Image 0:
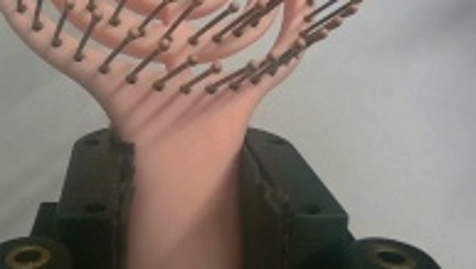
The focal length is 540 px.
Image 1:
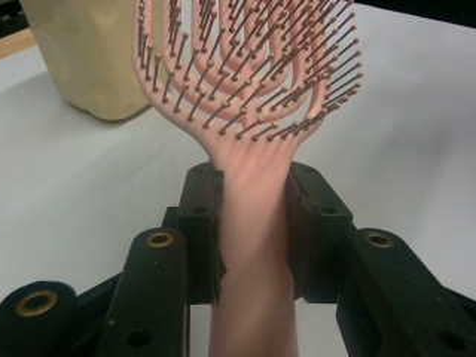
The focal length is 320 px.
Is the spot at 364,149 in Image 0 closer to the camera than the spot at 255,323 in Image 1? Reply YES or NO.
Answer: NO
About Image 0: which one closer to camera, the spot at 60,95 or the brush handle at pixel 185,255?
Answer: the brush handle at pixel 185,255
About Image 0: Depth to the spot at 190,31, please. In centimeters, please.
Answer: about 8.9 cm
